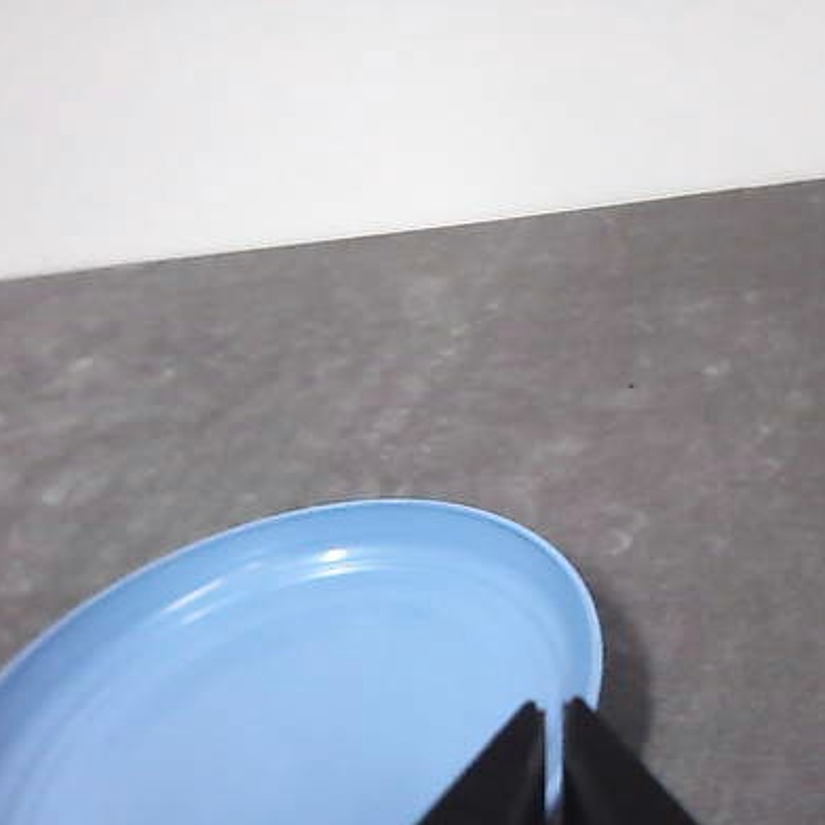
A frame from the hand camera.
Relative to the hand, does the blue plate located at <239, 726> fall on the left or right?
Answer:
left
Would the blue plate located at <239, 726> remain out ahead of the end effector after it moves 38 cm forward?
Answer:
no
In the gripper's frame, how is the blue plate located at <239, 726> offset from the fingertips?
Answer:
left by 10.0 cm, down by 10.5 cm, forward by 15.6 cm
